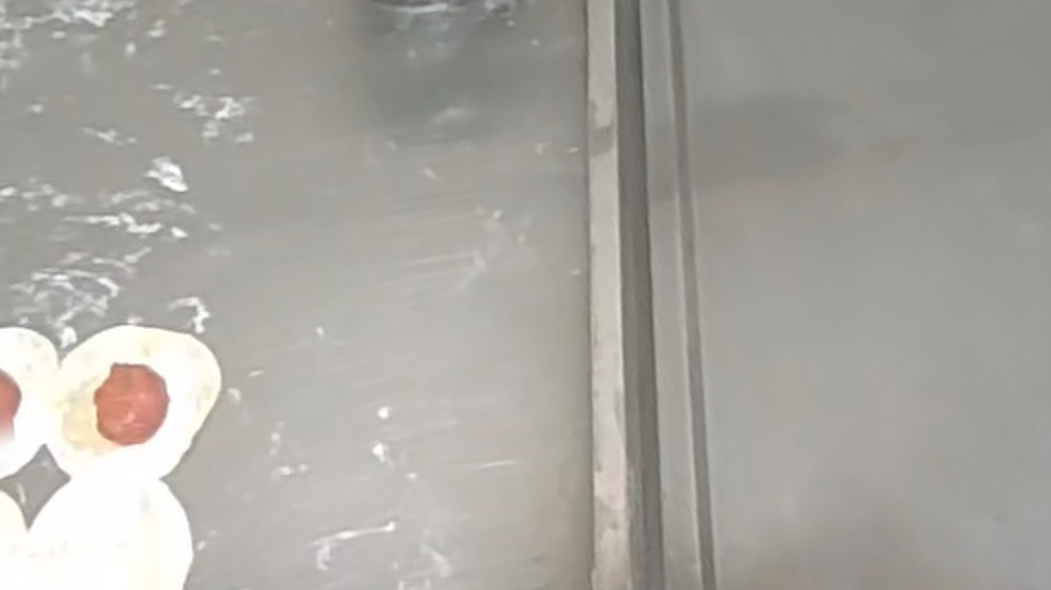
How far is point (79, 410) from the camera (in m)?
0.552
